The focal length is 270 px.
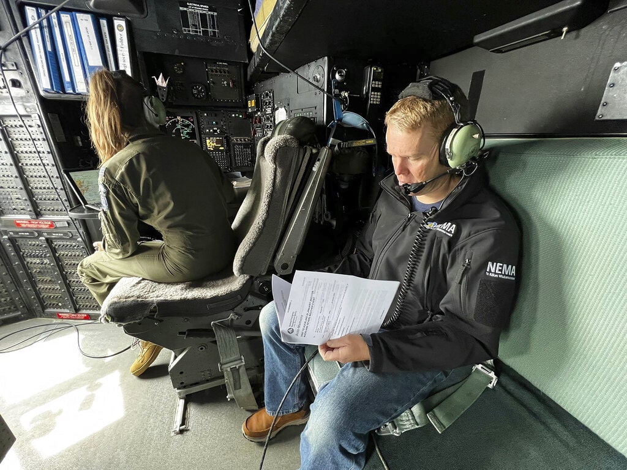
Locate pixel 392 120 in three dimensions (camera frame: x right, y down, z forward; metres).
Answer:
(0.23, -0.33, 0.77)

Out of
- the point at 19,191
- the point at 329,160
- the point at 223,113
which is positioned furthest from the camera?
the point at 223,113

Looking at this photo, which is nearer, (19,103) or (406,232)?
(406,232)

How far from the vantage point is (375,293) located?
0.72 m

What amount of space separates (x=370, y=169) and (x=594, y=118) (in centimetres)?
81

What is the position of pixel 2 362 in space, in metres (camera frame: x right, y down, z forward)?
(-1.87, 0.77, 1.60)

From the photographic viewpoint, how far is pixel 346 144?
1184 mm

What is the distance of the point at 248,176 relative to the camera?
255cm

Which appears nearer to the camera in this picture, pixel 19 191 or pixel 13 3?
pixel 13 3

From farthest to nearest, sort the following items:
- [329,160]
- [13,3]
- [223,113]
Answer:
[223,113] → [13,3] → [329,160]

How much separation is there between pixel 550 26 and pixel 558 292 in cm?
75

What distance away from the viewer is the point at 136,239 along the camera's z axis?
125 centimetres

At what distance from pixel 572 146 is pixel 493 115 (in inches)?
18.5

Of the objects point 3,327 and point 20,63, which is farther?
point 3,327

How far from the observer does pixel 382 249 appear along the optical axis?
3.00ft

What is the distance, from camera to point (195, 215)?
1.21 metres

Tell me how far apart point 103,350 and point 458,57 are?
251cm

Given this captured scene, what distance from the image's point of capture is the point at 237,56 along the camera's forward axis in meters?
2.09

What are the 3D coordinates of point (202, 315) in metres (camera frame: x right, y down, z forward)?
(-0.47, 0.34, 1.13)

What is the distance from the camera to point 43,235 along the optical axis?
1774mm

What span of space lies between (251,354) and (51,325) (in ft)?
5.57

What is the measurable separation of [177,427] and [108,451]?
27 centimetres

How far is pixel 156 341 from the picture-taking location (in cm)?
116
